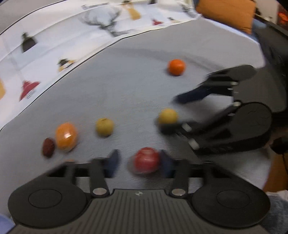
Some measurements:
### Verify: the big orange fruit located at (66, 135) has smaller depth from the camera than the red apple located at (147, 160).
no

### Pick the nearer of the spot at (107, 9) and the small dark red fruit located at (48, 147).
small dark red fruit located at (48, 147)

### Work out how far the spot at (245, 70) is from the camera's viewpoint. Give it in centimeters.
13.7

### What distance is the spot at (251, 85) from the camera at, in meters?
0.115

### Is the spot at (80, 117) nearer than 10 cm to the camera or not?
no

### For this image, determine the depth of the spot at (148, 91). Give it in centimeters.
22.5

